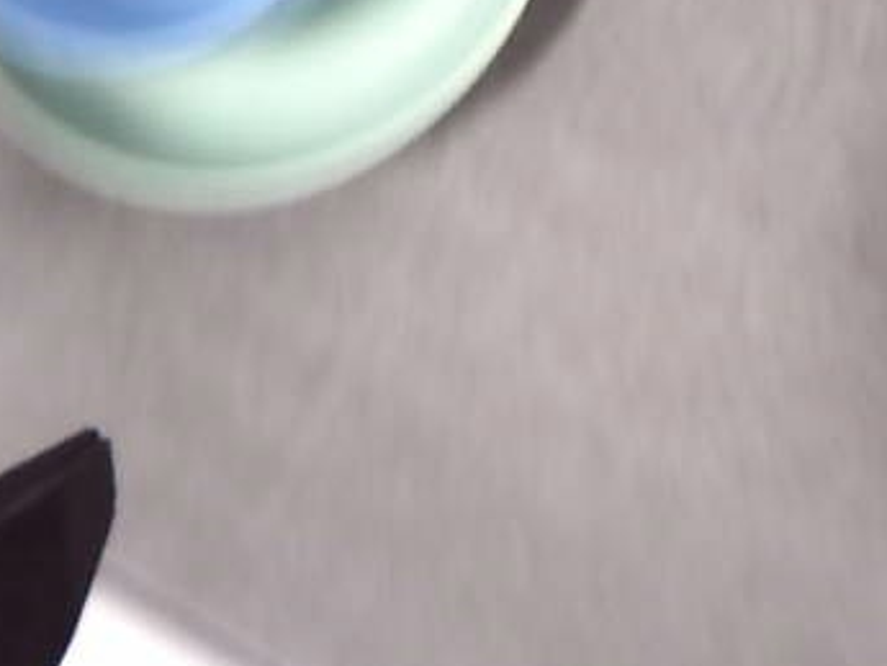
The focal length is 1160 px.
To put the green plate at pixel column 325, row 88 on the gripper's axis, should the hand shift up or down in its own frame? Down
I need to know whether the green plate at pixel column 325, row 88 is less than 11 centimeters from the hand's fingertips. No
